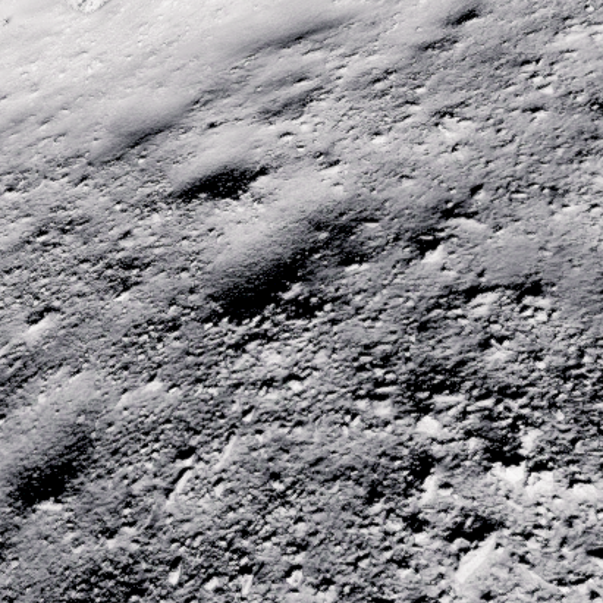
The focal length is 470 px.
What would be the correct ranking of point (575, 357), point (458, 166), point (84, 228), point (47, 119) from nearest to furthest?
1. point (575, 357)
2. point (458, 166)
3. point (84, 228)
4. point (47, 119)

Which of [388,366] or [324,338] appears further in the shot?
[324,338]

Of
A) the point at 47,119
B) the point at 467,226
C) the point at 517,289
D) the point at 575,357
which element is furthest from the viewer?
the point at 47,119

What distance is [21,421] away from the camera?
2.34 m

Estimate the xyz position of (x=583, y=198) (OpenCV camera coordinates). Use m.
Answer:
(1.33, -0.50, 2.37)

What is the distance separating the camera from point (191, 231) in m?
2.94

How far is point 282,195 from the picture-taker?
2935 mm

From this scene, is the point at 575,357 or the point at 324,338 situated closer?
the point at 575,357

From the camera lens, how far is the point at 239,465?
76.0 inches

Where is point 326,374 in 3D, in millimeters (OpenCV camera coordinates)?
(98, 317, 2098)

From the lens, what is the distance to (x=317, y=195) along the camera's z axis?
113 inches

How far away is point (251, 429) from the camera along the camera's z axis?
202 cm

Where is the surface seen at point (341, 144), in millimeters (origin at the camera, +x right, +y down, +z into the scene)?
(248, -1042, 3096)

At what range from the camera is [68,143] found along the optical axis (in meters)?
4.04

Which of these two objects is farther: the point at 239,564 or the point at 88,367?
the point at 88,367

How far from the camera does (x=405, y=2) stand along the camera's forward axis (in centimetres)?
399

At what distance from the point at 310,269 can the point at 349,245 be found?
0.82ft

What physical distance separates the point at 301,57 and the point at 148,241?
7.03ft

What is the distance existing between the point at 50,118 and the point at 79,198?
1.71 metres

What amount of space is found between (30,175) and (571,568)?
14.4 feet

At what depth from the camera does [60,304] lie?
283 centimetres

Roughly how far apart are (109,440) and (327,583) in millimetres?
1151

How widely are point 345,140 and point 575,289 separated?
168 centimetres
